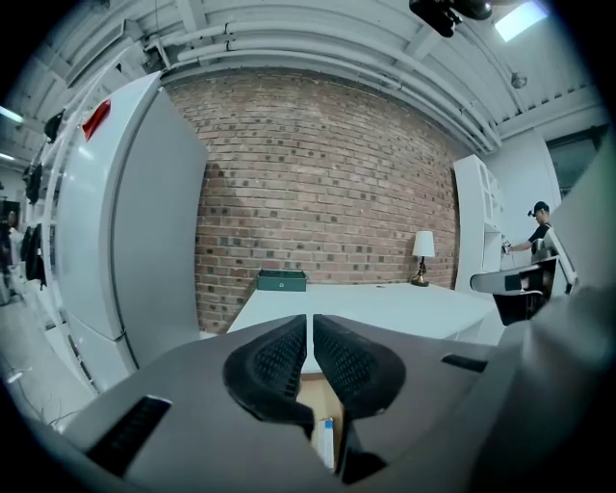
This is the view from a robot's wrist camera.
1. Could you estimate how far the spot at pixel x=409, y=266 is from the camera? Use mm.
about 1071 millimetres
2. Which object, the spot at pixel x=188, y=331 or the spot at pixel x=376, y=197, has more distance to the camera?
the spot at pixel x=376, y=197
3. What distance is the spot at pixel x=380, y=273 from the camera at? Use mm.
about 1020 millimetres
